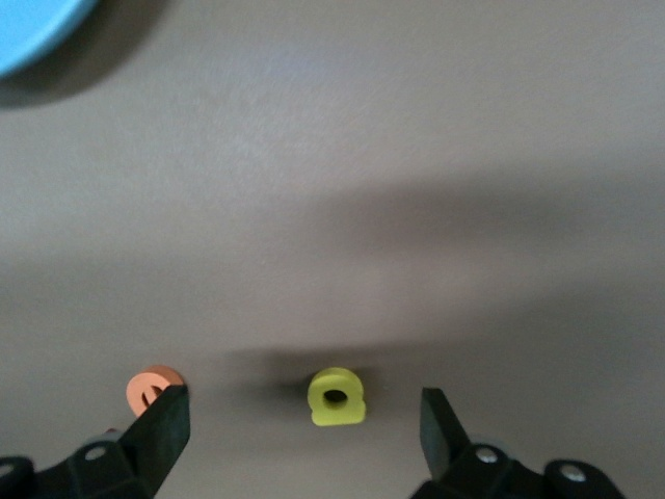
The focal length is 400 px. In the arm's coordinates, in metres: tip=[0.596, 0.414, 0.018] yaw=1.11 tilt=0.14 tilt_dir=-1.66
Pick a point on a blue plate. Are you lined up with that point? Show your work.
Blue plate: at (31, 27)
Where the gripper would land: (313, 382)
Error right in the picture ≈ -0.103 m
Error up in the picture ≈ 0.147 m
Picture right, in the arm's axes = (cos(yaw), sin(yaw)) = (cos(1.11), sin(1.11)) = (0.445, 0.896)
Picture up, in the arm's axes = (-sin(yaw), cos(yaw)) = (-0.896, 0.445)
Move = error right * picture right + error up * picture up = -0.103 * (0.445, 0.896) + 0.147 * (-0.896, 0.445) = (-0.178, -0.027) m
New position = tip + move = (0.596, 0.414) + (-0.178, -0.027) = (0.418, 0.387) m
Distance to move = sqrt((-0.178)^2 + (-0.027)^2) = 0.180 m
Lined up (within 0.02 m)? 0.180 >= 0.02, so no
